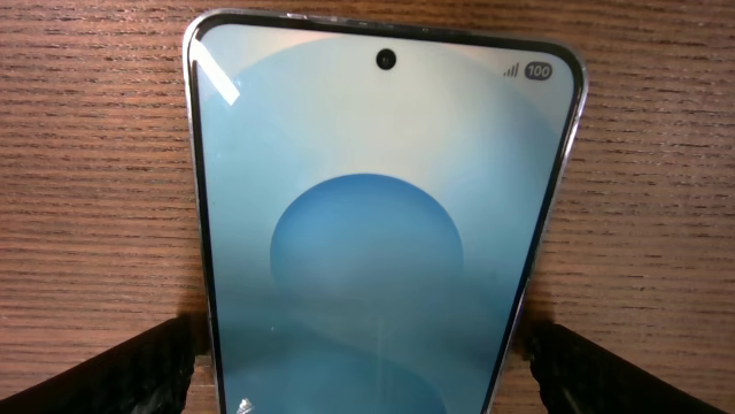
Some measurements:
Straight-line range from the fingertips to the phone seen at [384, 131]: 5.4 cm.
